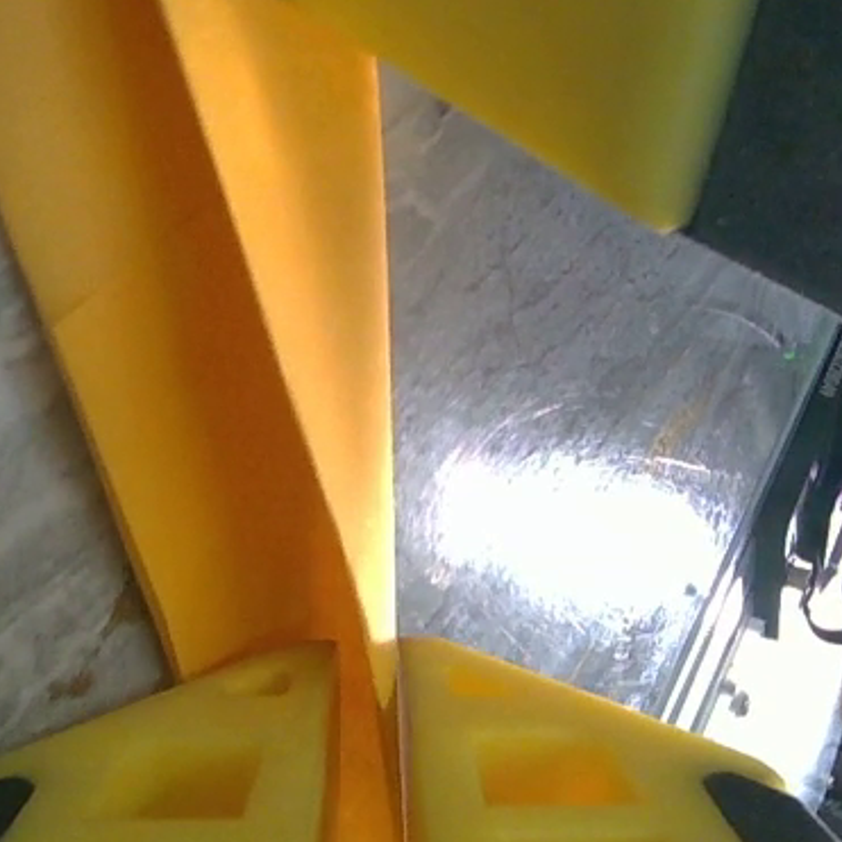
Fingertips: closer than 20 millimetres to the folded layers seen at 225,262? No
